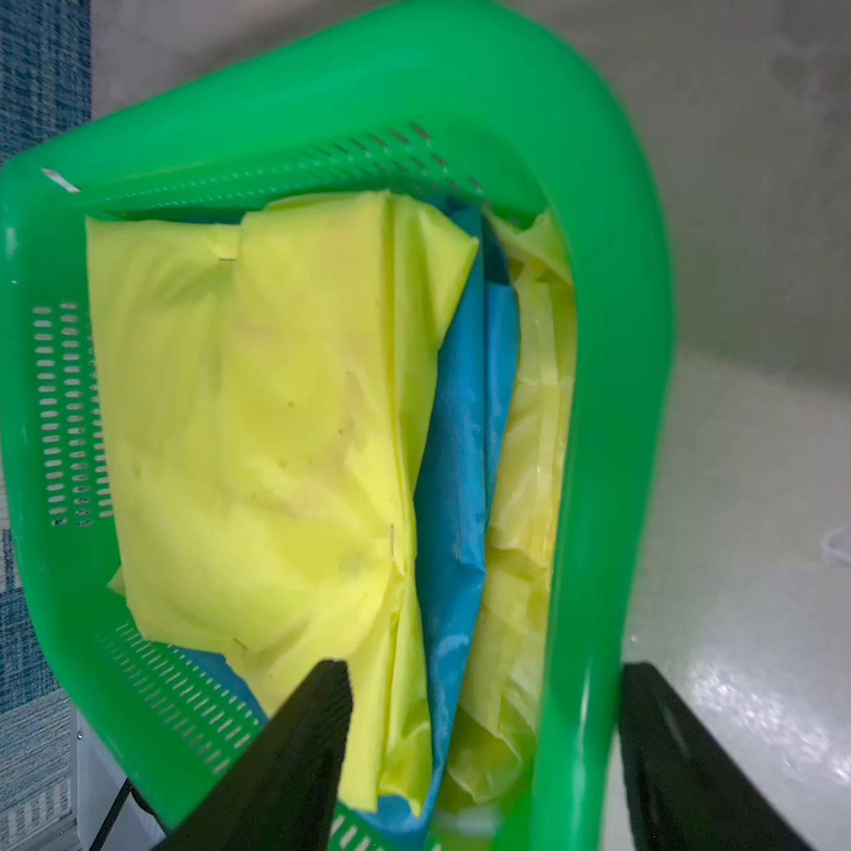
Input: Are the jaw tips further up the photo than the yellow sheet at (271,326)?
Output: No
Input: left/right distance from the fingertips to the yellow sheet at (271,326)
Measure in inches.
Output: 3.0 inches to the left
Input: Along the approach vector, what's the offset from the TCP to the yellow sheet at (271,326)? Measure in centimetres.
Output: Approx. 10.2 centimetres
